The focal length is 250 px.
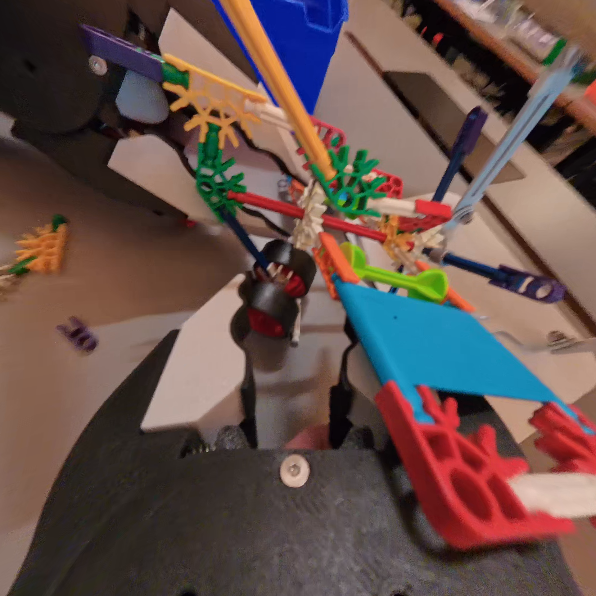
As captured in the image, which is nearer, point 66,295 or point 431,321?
point 431,321

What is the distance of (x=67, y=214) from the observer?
0.622 ft

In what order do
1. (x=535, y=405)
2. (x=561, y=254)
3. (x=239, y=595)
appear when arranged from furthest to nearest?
1. (x=561, y=254)
2. (x=535, y=405)
3. (x=239, y=595)

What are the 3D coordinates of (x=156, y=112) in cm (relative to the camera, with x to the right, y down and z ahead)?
(-7.1, -9.3, 12.6)

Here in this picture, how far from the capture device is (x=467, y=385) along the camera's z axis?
0.060 meters

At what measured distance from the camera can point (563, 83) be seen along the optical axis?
0.448ft

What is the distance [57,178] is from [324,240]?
9.35 inches

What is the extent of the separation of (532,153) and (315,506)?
0.543 meters

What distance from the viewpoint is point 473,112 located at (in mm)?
136

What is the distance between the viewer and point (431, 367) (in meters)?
0.061

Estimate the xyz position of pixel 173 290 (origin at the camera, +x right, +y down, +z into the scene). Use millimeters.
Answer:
(-90, -5, 181)

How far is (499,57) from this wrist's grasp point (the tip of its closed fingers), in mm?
2003

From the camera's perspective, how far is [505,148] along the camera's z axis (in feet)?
0.576

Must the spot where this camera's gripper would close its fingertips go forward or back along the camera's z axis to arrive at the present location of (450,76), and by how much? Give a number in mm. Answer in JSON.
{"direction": "forward", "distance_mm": 285}

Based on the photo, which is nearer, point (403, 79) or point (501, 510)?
point (501, 510)

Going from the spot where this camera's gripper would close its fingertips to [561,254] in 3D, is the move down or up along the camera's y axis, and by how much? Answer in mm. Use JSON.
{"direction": "up", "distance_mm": 35}

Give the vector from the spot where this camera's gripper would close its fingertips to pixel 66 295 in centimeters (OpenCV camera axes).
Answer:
(-15.4, 1.3, 1.3)

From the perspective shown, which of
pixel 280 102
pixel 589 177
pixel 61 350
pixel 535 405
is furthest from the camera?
pixel 589 177

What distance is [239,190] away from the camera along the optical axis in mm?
127

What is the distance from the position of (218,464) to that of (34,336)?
0.581 feet

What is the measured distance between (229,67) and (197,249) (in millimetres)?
118

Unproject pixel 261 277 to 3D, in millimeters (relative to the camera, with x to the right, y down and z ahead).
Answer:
(-23, -13, 160)

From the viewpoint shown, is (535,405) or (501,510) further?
(535,405)

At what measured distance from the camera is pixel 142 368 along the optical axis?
0.075m

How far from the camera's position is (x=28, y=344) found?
15.0 cm

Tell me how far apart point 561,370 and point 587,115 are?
147.4cm

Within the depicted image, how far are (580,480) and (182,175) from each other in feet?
0.570
